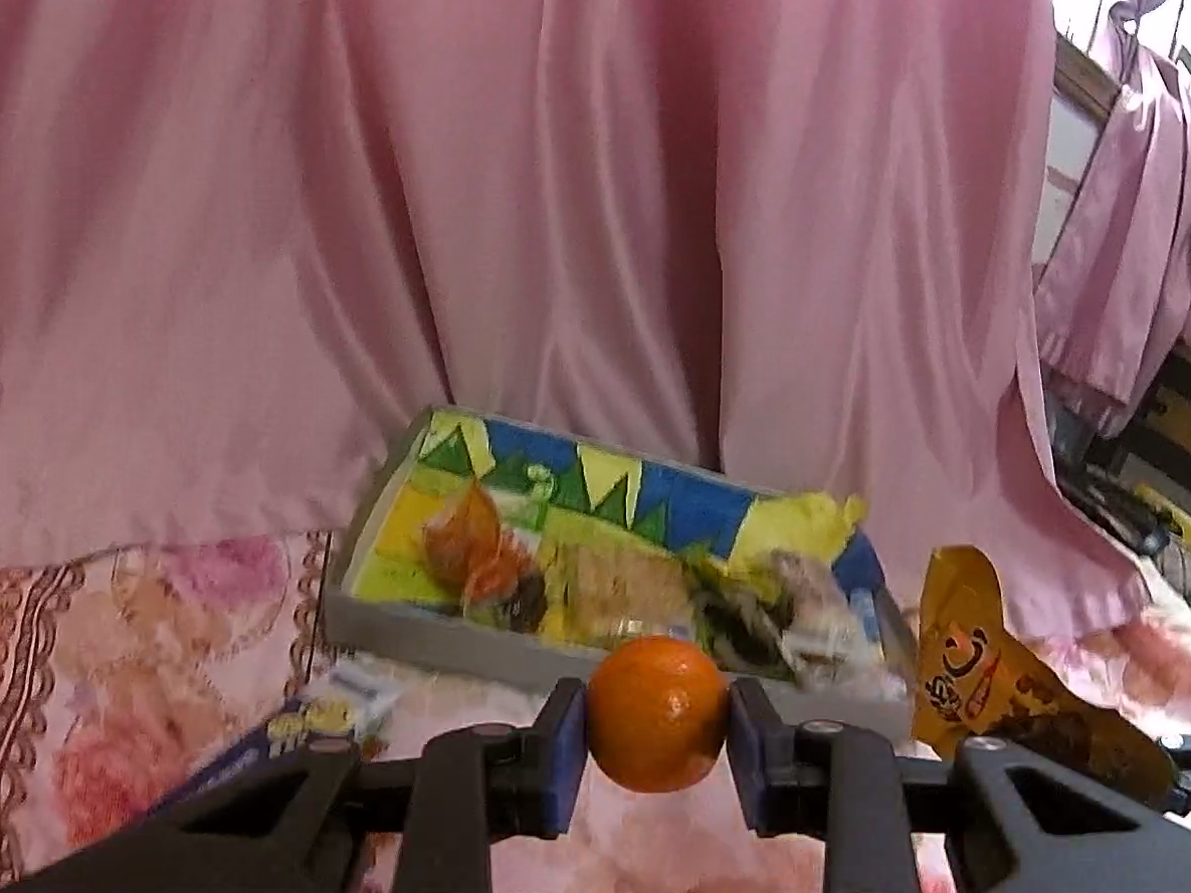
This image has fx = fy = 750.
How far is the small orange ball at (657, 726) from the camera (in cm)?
14.8
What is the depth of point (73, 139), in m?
0.32
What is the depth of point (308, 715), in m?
0.29
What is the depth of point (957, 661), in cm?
21.1
